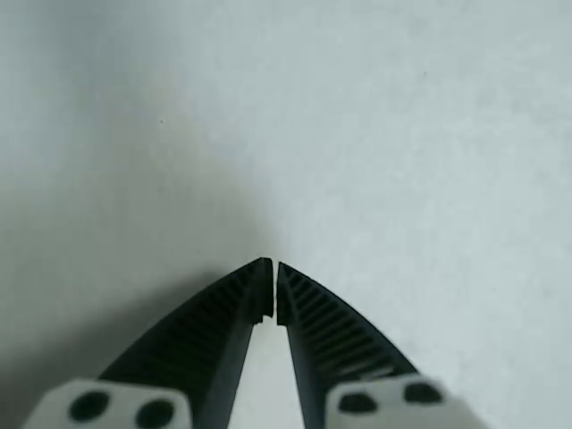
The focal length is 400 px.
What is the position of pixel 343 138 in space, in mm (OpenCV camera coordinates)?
(23, -26, 150)

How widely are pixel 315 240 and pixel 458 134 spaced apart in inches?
2.66

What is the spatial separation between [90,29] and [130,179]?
5.6 cm

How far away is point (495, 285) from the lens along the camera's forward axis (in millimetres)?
151

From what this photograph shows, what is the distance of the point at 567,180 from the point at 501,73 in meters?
0.048

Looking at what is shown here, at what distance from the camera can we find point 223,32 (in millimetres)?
149

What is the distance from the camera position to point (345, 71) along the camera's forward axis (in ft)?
0.497

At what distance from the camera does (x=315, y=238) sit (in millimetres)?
147

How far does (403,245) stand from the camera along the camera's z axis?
0.489 ft

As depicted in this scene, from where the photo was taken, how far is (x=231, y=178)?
0.478 feet

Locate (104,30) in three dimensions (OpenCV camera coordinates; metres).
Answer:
(-0.063, -0.063, 0.145)

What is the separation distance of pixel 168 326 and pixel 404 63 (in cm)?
12.4

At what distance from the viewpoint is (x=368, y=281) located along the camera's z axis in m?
0.147

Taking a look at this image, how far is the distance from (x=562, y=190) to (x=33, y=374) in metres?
0.201

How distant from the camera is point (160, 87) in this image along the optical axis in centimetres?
14.6

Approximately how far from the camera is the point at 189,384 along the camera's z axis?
8.1 centimetres

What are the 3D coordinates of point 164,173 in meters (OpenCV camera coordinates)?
(-0.041, -0.012, 0.144)
